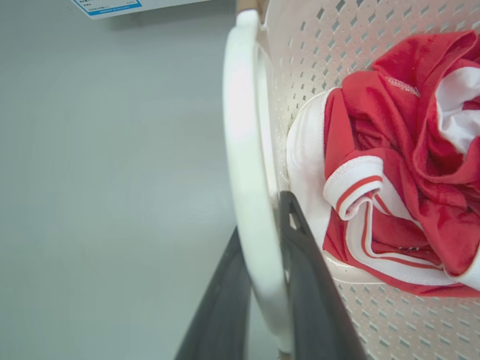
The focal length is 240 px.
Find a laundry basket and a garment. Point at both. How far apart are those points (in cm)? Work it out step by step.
Laundry basket: at (301, 43), depth ≈ 14.8 cm
Garment: at (439, 150), depth ≈ 15.3 cm
Offset across the image ≈ 11.0 cm
Depth offset = 15.3 - 14.8 = 0.5 cm
Total distance = sqrt(offset across the image^2 + depth offset^2) = sqrt(11.0^2 + 0.5^2) = 11.0 cm
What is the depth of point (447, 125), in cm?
15.3
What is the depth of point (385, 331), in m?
0.158
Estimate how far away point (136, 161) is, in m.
0.227
